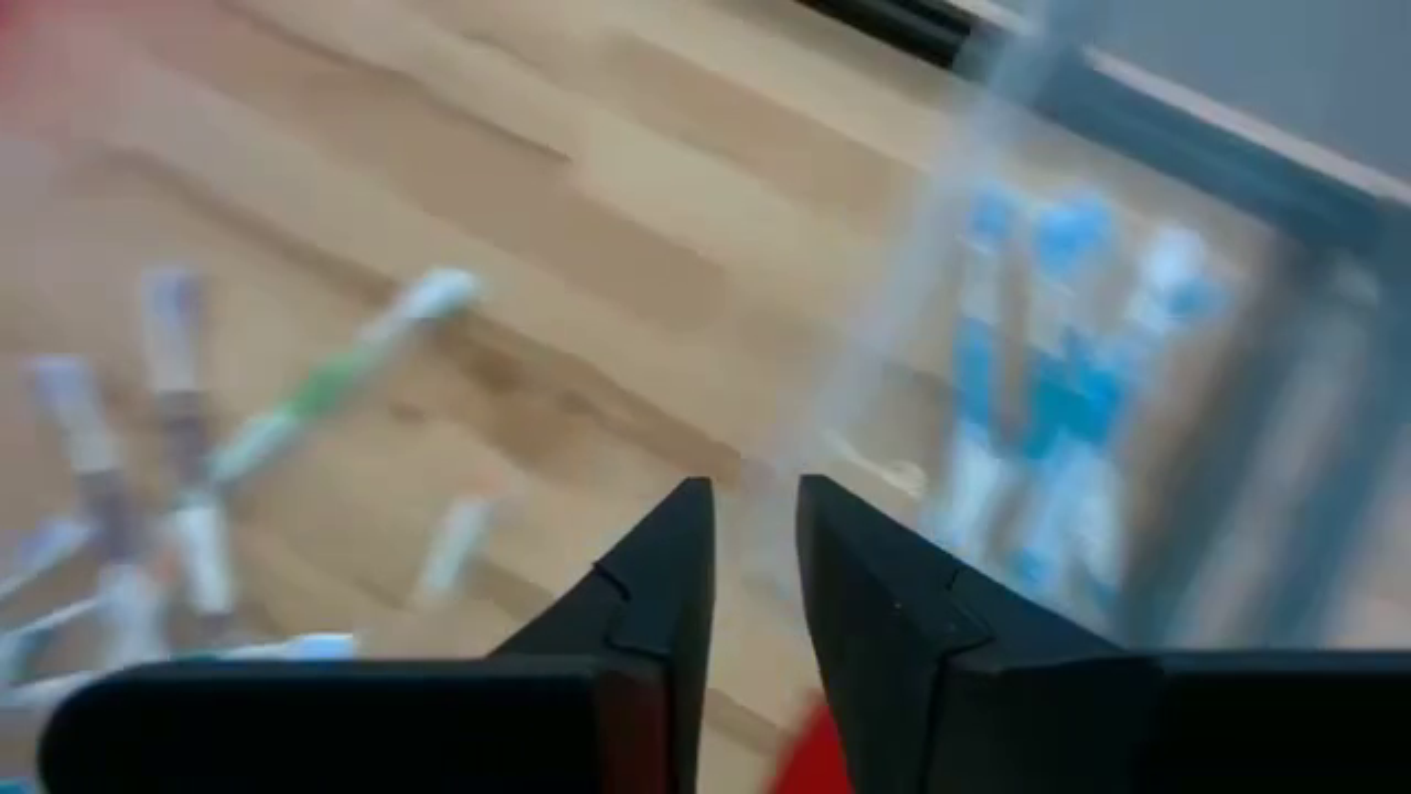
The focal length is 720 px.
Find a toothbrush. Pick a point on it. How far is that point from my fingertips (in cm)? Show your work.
Where the fingertips would meet: pixel (771, 513), depth ≈ 10.9 cm
Toothbrush: pixel (437, 296), depth ≈ 35.5 cm
Forward = object depth - fingertip depth = 35.5 - 10.9 = 24.6 cm
Right of the fingertips ≈ -14.1 cm
Down from the fingertips ≈ -6.5 cm
Straight-line distance = √(forward² + right² + down²) = √(24.6² + (-14.1)² + (-6.5)²) = 29.1 cm
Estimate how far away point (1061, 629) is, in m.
0.063
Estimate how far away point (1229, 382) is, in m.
0.322
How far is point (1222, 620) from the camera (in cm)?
30.9
